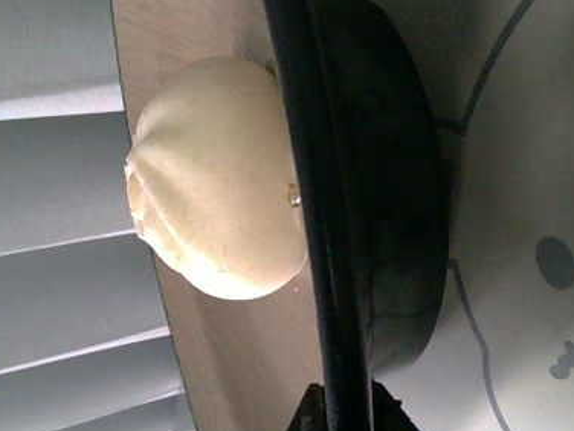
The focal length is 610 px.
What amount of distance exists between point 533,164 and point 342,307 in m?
0.057

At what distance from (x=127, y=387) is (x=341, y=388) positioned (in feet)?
1.883

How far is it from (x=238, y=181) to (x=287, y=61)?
0.224 ft

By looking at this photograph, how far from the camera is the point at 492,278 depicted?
12.4 centimetres

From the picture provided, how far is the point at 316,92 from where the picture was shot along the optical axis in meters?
0.068

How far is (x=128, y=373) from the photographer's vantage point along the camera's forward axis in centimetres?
59.2

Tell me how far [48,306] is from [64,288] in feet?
0.064

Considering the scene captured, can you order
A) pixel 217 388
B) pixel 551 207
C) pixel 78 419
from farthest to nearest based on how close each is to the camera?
1. pixel 78 419
2. pixel 217 388
3. pixel 551 207

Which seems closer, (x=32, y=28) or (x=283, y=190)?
(x=283, y=190)

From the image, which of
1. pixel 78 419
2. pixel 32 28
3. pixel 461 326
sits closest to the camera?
pixel 461 326

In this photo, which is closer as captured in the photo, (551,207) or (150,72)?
(551,207)

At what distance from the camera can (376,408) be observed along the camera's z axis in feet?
0.284

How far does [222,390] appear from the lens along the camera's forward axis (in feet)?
0.727

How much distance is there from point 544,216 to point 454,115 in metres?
0.031

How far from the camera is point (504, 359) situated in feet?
0.404

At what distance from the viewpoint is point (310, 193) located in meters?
0.069

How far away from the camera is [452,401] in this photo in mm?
143

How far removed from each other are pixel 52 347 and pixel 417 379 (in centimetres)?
39.6

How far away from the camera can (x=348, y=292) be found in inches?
2.76

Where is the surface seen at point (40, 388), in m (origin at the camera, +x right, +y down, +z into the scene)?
(-0.232, 0.163, 0.557)

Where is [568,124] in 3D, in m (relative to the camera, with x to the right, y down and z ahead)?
(0.046, -0.015, 0.101)

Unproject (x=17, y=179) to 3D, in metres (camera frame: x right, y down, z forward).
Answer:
(-0.159, -0.021, 0.358)

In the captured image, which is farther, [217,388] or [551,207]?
[217,388]
